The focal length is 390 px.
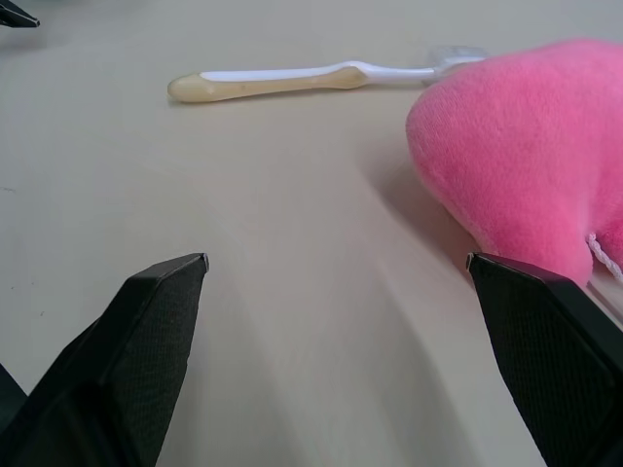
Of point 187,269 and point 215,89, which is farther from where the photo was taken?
point 215,89

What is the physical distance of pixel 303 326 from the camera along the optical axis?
5.70 inches

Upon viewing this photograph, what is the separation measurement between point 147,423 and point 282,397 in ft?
0.232

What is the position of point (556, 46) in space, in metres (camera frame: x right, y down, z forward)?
(0.092, -0.069, 0.140)

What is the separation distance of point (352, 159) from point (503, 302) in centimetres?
12.5

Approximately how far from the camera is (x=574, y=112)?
127 mm

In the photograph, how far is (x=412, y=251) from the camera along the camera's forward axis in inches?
6.43

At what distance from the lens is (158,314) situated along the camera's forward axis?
0.233 feet

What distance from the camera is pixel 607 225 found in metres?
0.142

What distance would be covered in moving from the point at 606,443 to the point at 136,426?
73 mm

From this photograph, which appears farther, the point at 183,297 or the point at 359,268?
the point at 359,268

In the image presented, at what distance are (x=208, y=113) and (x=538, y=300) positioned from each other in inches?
7.75

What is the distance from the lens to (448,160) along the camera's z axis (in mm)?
137

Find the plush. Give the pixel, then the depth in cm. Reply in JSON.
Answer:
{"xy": [530, 175], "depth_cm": 12.9}

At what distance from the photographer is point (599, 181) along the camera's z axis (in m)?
0.132

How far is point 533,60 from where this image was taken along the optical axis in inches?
5.27

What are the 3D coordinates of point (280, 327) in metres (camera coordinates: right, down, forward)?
(-0.010, 0.036, 0.144)

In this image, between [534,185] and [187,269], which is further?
[534,185]
